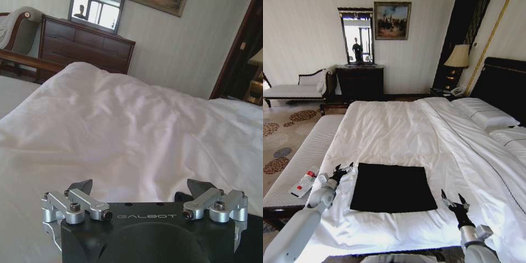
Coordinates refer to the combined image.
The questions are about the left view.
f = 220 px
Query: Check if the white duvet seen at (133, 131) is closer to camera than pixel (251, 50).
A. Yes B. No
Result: A. Yes
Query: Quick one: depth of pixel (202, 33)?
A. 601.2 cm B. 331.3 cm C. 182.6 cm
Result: B. 331.3 cm
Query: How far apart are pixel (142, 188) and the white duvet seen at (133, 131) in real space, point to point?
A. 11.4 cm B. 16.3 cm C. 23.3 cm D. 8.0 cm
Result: C. 23.3 cm
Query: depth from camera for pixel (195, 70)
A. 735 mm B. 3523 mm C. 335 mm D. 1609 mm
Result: B. 3523 mm
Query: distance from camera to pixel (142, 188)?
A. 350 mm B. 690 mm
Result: A. 350 mm
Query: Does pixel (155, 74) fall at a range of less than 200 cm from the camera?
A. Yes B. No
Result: B. No
